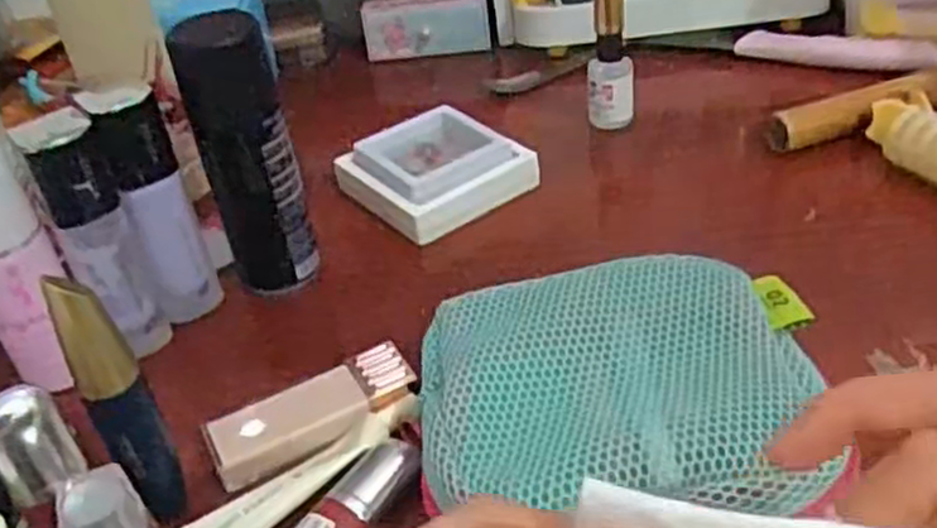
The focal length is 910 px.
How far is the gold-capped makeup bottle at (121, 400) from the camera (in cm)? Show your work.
Opposite edges: (61, 276), (176, 524)
Physical span ≈ 9.8 cm
Span in pixels = sqrt((176 - 61)^2 + (524 - 276)^2) = 273 px
Distance = focal length * physical span / span in pixels = 910 * 9.8 / 273 = 32.7 cm
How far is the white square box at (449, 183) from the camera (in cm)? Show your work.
Opposite edges: (333, 160), (540, 182)
Physical span ≈ 12.3 cm
Span in pixels = sqrt((540 - 333)^2 + (182 - 160)^2) = 208 px
Distance = focal length * physical span / span in pixels = 910 * 12.3 / 208 = 53.8 cm
